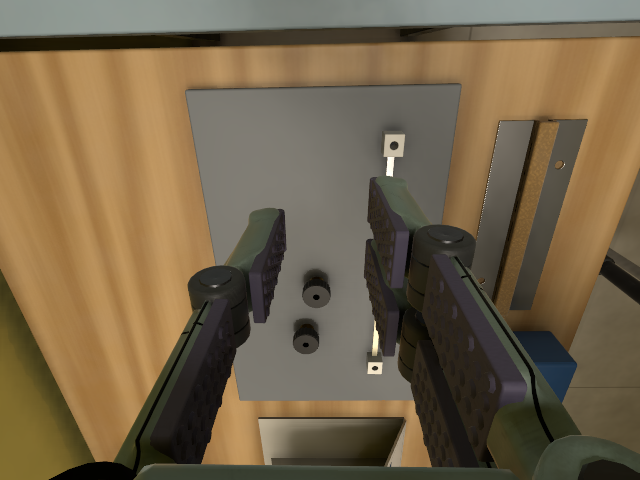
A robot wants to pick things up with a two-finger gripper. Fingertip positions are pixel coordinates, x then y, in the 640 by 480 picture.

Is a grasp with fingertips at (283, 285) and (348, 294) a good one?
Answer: Yes

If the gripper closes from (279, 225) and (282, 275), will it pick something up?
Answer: No

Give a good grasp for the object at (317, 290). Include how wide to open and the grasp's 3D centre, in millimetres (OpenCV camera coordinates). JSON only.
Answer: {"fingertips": [[293, 284], [340, 286]], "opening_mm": 47, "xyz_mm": [-3, 46, 363]}

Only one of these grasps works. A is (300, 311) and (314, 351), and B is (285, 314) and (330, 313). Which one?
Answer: A

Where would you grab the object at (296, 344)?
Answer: [[284, 330], [328, 333]]

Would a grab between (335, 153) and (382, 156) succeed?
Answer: No

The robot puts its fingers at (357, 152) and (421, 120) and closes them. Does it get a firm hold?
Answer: Yes

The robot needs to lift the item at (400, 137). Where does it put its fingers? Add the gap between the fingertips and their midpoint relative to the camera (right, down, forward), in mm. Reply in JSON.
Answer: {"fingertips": [[367, 142], [416, 141]], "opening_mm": 40, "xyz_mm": [60, -81, 300]}

